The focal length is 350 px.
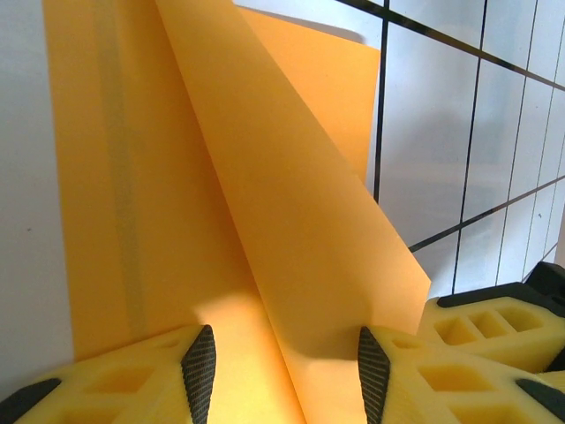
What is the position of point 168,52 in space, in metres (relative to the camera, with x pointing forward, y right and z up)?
(0.076, -0.025, 0.036)

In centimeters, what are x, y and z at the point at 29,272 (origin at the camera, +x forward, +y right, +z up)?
(6.5, -4.7, -1.1)

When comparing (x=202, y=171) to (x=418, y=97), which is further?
(x=418, y=97)

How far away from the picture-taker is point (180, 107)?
0.262 ft

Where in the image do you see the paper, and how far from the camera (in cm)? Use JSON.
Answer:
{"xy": [291, 221], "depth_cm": 9.2}

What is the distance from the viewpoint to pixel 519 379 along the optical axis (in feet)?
0.209

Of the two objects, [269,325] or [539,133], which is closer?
[269,325]

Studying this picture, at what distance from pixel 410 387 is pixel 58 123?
81mm

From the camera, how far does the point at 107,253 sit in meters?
0.074

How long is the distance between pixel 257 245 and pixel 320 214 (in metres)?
0.019

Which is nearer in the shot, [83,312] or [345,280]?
[83,312]

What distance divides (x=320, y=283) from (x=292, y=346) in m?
0.023

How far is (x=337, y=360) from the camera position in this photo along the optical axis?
10.8 centimetres

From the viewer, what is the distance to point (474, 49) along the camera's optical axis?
18.8 centimetres

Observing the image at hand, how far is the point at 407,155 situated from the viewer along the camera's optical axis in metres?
0.156

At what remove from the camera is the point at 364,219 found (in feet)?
0.323

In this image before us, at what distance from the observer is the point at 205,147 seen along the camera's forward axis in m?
0.086

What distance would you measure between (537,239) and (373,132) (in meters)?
0.366
